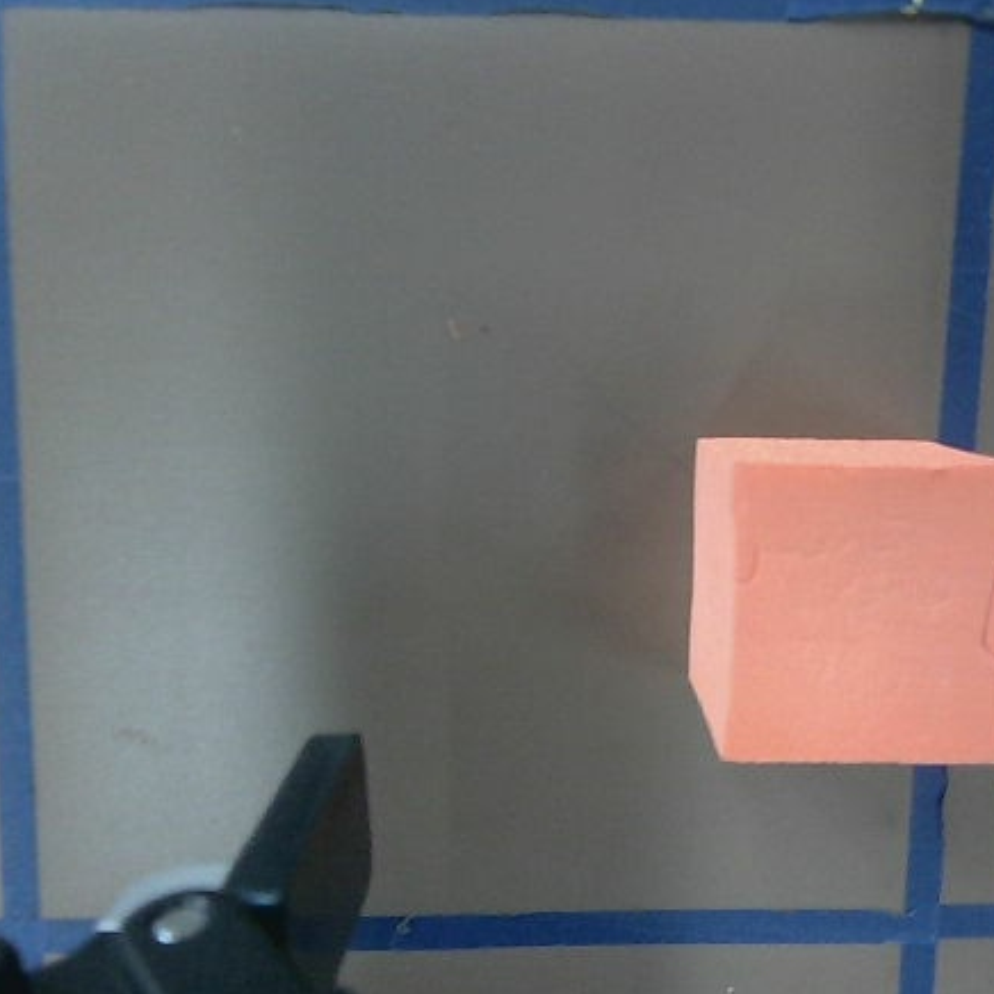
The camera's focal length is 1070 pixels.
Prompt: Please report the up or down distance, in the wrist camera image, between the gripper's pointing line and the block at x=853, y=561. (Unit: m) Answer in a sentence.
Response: Moving 0.014 m up aligns it.

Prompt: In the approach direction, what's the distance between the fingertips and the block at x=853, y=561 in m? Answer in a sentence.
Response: That'd be 0.062 m.

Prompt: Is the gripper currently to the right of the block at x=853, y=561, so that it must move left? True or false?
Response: false

